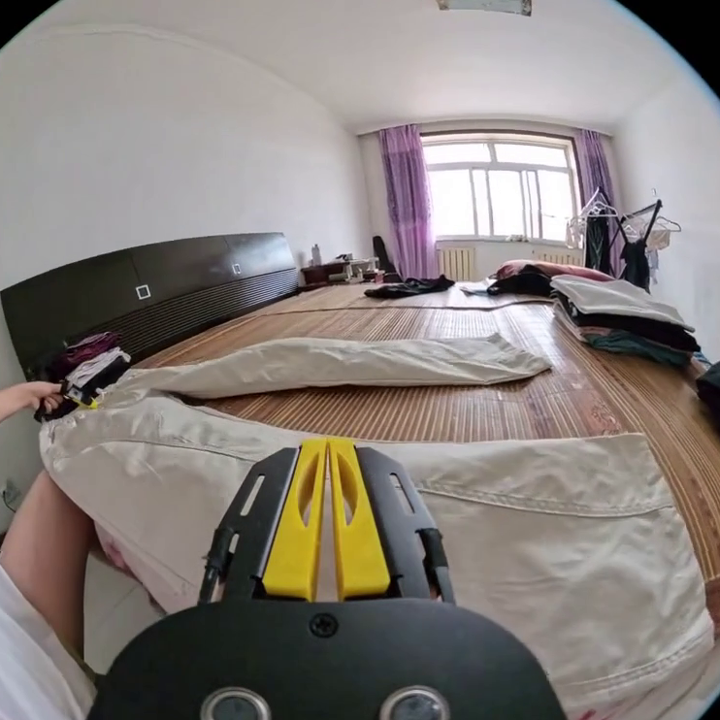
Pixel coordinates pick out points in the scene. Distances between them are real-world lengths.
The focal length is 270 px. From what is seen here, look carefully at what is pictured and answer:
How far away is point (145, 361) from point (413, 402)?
152.2 centimetres

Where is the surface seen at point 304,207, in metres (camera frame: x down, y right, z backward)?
(-1.892, -0.625, -3.108)

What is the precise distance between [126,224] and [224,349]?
1.342m

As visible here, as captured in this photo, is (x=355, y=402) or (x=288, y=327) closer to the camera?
(x=355, y=402)

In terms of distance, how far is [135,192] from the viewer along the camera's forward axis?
1.323m

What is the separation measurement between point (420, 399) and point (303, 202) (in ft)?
10.973

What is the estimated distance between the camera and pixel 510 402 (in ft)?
1.592

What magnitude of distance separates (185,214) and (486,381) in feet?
7.528

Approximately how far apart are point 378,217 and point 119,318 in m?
4.767

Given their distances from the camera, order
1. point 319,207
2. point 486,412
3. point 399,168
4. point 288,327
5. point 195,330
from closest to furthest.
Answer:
point 486,412, point 288,327, point 195,330, point 319,207, point 399,168

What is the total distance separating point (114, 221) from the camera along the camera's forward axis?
48.40 inches

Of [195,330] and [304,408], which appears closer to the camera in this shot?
[304,408]

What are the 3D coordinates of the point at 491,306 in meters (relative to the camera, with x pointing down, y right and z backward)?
(-0.259, 0.599, -1.196)

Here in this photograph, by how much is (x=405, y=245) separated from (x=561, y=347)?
188.06 inches

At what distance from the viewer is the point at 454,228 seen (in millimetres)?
4760

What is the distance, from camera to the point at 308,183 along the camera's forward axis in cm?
315.1

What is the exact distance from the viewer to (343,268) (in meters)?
2.975

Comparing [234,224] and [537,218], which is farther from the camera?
[537,218]

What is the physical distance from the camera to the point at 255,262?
234.8cm

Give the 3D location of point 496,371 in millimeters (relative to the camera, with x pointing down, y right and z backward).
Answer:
(17, 318, -606)

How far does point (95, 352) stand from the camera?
0.804 metres

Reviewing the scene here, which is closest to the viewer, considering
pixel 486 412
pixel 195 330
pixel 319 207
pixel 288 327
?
pixel 486 412

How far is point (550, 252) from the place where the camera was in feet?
13.614
